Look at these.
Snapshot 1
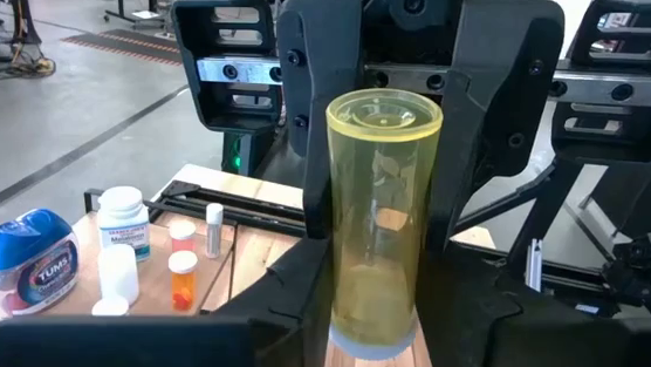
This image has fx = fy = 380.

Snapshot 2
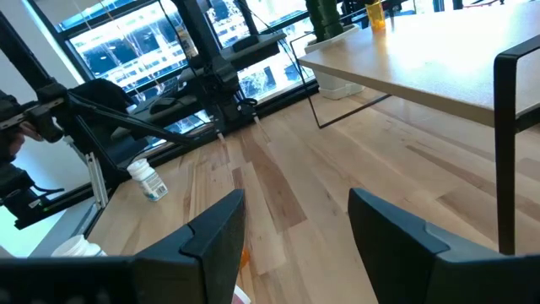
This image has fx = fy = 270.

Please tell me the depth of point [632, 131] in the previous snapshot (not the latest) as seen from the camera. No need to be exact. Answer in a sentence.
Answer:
The camera is separated from point [632, 131] in the previous snapshot (not the latest) by 0.13 metres.
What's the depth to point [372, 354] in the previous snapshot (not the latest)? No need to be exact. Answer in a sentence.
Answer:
The photo places point [372, 354] in the previous snapshot (not the latest) at a depth of 0.10 metres.
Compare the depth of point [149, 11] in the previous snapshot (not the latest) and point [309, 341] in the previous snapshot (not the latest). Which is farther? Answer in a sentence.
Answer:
Seen from the camera, of point [149, 11] in the previous snapshot (not the latest) and point [309, 341] in the previous snapshot (not the latest) the further one is point [149, 11] in the previous snapshot (not the latest).
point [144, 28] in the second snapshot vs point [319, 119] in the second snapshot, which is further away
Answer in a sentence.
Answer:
As for point [144, 28] in the second snapshot and point [319, 119] in the second snapshot, the farther away is point [144, 28] in the second snapshot.
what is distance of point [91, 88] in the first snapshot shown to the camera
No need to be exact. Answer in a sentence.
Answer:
Point [91, 88] in the first snapshot shown sits 3.35 metres from the camera.
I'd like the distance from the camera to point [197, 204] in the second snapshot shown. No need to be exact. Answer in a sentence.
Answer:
Seen from the camera, point [197, 204] in the second snapshot shown lies at a depth of 0.48 metres.
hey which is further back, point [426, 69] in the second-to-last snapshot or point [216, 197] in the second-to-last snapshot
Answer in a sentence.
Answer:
Comparing point [216, 197] in the second-to-last snapshot and point [426, 69] in the second-to-last snapshot, the more distant object is point [216, 197] in the second-to-last snapshot.
